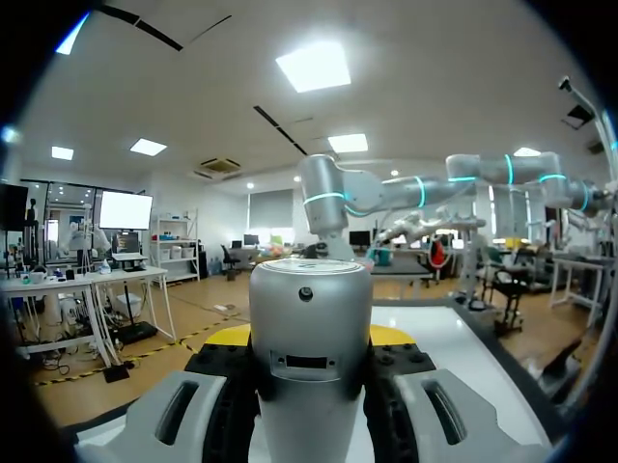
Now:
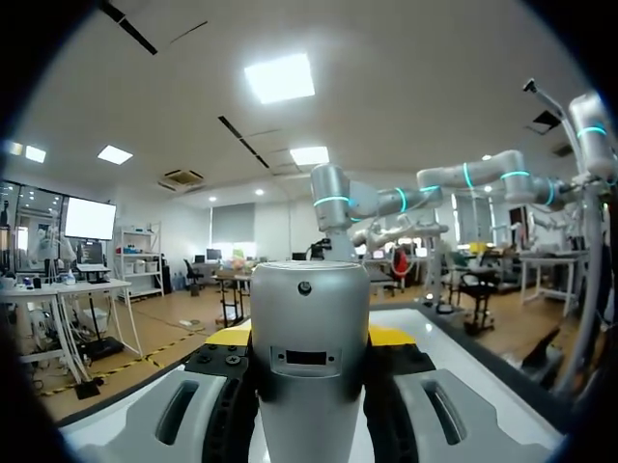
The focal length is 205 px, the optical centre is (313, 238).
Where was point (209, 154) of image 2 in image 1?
[245, 143]
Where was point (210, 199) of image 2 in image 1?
[248, 186]
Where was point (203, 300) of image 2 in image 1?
[239, 285]
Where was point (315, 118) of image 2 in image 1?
[352, 106]
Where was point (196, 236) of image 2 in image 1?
[234, 222]
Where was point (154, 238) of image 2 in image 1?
[191, 225]
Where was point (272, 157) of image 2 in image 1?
[311, 145]
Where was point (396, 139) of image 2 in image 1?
[434, 127]
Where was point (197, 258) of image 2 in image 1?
[234, 243]
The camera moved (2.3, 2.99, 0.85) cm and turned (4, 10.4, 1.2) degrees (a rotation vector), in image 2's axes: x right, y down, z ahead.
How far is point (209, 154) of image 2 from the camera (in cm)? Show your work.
In image 1: (245, 143)
Lens distortion: too large to triangulate
Depth by eye ~ 288.8 cm
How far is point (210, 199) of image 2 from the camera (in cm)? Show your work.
In image 1: (248, 186)
Lens distortion: too large to triangulate
Depth by eye ~ 493.5 cm
